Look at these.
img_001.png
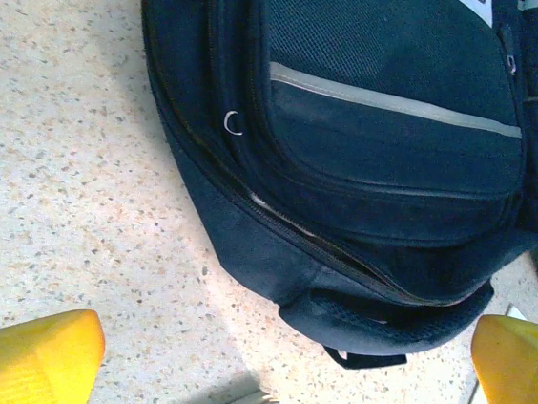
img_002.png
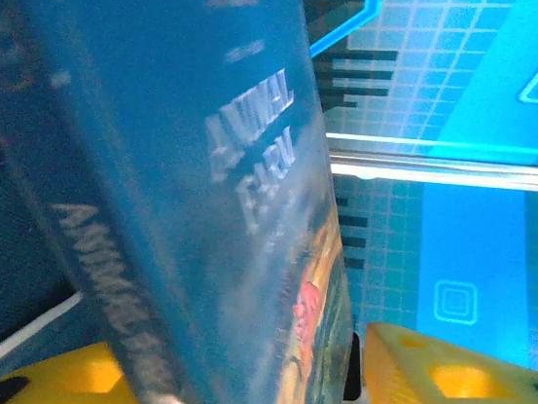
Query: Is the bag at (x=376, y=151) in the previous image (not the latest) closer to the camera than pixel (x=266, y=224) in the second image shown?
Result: no
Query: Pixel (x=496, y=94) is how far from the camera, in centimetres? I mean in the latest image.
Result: 54.1 centimeters
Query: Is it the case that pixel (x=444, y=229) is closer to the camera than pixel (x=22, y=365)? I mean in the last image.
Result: no
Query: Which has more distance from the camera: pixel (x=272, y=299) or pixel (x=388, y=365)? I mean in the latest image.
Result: pixel (x=272, y=299)
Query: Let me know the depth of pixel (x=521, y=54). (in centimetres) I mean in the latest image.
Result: 46.2 centimeters
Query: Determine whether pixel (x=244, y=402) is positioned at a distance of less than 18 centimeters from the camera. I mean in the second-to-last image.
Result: no
